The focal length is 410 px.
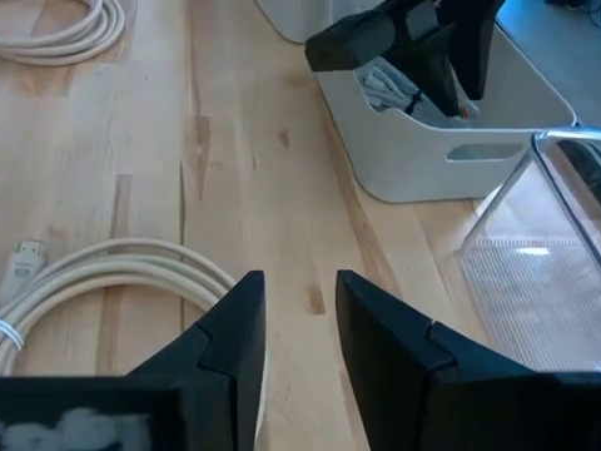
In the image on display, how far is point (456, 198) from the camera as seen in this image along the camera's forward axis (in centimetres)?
32.9

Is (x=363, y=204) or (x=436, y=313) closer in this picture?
(x=436, y=313)

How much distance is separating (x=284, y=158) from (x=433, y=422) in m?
0.272

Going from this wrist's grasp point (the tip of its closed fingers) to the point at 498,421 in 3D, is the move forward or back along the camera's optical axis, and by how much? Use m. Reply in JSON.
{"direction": "back", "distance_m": 0.061}

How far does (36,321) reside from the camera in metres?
0.197

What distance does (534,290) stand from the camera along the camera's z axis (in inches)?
11.84

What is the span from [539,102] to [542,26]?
2955 mm

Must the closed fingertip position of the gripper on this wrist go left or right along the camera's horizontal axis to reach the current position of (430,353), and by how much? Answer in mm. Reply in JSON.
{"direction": "right", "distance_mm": 18}

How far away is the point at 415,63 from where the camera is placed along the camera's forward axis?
0.296 meters

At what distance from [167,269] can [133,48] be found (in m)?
0.242

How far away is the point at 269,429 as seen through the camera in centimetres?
20.7

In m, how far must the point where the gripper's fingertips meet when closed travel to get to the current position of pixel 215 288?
0.136

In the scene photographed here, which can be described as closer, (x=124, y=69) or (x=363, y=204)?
(x=363, y=204)

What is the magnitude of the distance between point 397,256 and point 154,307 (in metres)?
0.165

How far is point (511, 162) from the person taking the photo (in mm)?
296

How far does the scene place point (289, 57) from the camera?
40.4 cm

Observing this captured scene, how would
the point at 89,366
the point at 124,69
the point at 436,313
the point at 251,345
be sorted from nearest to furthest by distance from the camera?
the point at 251,345 < the point at 89,366 < the point at 436,313 < the point at 124,69

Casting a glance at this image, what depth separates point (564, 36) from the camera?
8.669ft

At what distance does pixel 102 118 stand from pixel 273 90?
0.488ft

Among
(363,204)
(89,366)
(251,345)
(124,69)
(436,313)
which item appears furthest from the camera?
(124,69)

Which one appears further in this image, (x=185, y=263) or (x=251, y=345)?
(x=185, y=263)

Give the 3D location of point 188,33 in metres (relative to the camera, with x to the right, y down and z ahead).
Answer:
(-0.110, -0.189, 0.390)

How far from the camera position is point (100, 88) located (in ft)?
1.051

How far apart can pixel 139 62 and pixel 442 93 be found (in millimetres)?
255

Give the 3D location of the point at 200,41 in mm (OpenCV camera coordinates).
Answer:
(-97, -178, 386)

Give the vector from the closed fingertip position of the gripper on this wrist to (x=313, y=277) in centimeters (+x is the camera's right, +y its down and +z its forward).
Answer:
(0.6, 1.6, 15.5)

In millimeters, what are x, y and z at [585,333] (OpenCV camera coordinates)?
(192, 73, 288)
